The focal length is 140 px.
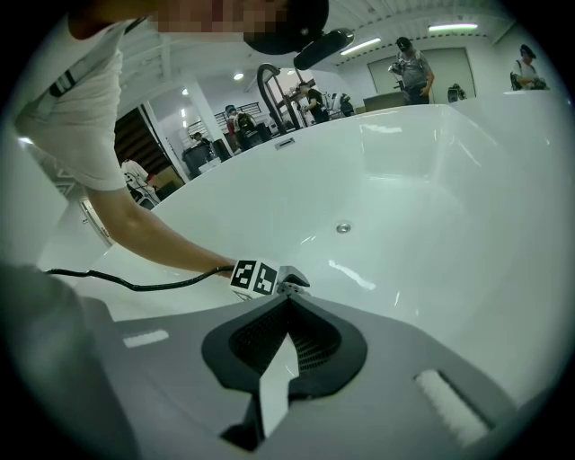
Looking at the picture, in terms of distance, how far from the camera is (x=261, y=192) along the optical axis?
515 millimetres

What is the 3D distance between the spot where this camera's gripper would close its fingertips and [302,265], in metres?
0.481

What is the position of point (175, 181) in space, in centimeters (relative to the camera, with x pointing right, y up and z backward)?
(-195.9, 78.2, -183.7)

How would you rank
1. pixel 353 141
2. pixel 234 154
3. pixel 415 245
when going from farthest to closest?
pixel 234 154
pixel 353 141
pixel 415 245

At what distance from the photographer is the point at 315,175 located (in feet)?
2.108

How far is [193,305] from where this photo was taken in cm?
40.9

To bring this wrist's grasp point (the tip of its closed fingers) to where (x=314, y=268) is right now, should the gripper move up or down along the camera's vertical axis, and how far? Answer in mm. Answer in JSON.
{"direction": "down", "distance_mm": 117}

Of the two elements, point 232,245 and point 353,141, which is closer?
point 232,245

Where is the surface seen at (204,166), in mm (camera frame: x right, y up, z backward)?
(-1313, 920, -1765)

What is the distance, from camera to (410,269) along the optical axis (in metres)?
0.355

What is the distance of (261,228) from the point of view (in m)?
0.543

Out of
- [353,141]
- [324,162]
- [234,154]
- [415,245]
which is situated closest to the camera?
[415,245]

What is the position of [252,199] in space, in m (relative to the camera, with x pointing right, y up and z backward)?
(-0.146, 0.106, -0.499)

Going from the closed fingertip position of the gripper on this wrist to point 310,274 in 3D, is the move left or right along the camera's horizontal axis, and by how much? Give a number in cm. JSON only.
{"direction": "right", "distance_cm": 8.7}

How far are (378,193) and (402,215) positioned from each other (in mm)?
235

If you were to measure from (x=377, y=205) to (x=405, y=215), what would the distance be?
0.520ft

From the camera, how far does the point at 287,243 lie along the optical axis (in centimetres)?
62.3

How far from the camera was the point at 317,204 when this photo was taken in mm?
678

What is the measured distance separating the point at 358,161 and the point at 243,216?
0.824 metres

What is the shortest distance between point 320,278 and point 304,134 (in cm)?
64.2

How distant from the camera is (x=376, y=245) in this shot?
19.14 inches

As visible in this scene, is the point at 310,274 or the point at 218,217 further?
the point at 310,274

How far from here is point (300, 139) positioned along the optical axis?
0.563 meters

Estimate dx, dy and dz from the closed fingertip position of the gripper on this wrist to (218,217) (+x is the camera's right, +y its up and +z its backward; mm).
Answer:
(-246, 85, -338)

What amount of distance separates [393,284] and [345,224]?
359 mm

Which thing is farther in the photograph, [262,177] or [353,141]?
[353,141]

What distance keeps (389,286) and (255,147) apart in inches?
26.64
